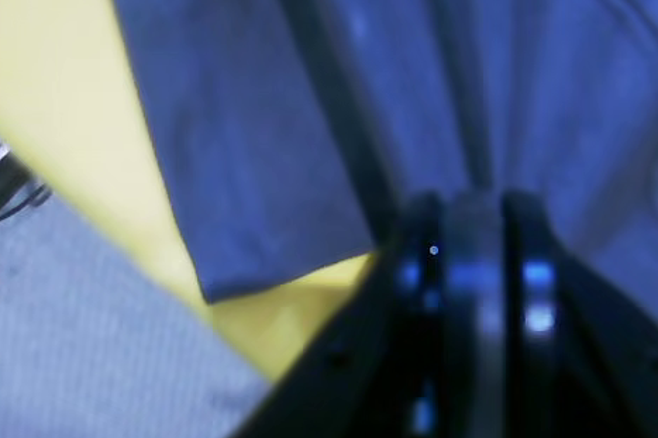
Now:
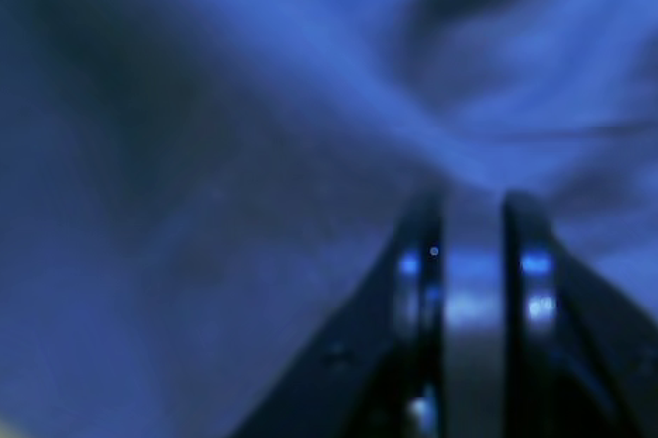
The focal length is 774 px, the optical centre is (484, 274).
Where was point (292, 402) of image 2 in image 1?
on the gripper
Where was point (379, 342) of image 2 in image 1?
on the gripper
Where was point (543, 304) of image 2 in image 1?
on the gripper
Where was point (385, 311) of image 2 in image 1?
on the gripper
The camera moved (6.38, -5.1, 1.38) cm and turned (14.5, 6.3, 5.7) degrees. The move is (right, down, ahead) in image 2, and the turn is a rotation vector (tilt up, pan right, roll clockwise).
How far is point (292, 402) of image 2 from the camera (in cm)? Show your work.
Match in image 1: it moves with the camera, so can't triangulate
Depth: about 7.6 cm
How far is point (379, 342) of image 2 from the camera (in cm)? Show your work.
Match in image 1: it moves with the camera, so can't triangulate
Depth: about 8.4 cm
